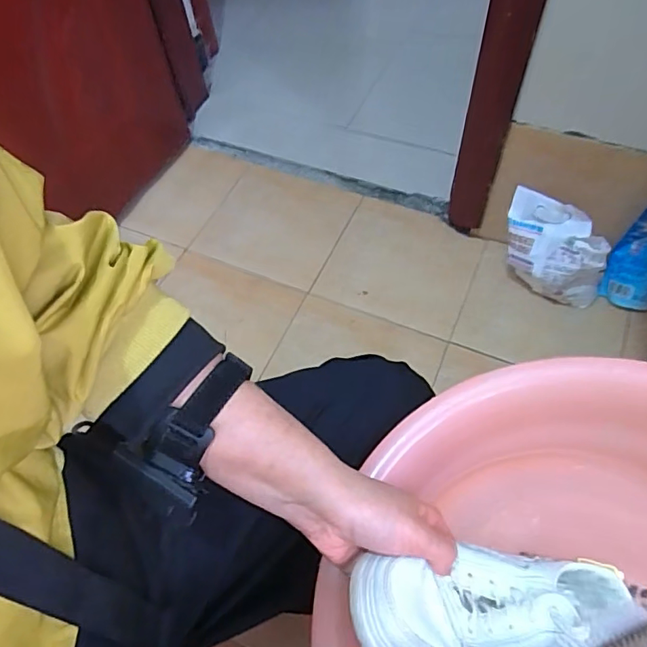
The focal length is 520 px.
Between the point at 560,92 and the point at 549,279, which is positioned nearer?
the point at 560,92

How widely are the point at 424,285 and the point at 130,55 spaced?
2.508 feet

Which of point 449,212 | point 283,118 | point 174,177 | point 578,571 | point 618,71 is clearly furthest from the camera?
point 283,118

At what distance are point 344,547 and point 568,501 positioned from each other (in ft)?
0.83

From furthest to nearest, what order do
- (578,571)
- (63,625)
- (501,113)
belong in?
(501,113)
(578,571)
(63,625)

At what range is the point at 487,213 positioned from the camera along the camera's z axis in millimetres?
1066

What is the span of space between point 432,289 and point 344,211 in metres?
0.29

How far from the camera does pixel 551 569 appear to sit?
1.324ft

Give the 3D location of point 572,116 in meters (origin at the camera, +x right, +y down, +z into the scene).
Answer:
(0.416, -0.346, 0.871)

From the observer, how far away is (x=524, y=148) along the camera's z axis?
93.9 cm

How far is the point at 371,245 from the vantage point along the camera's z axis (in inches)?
44.36

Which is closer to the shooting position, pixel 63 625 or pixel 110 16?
pixel 63 625

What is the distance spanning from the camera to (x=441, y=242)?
3.660ft

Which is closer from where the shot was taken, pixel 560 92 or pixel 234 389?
pixel 234 389

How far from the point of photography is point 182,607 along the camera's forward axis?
0.42m

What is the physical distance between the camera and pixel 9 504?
0.28 meters

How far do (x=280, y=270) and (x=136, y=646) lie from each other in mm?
837

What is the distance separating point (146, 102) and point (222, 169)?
225mm

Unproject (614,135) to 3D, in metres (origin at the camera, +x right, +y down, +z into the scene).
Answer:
(0.485, -0.313, 0.865)

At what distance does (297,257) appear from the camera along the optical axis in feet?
3.70

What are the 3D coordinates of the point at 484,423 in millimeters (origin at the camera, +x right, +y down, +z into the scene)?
(140, 87, 453)

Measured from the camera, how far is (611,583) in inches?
16.28

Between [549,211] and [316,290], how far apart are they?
0.46 meters
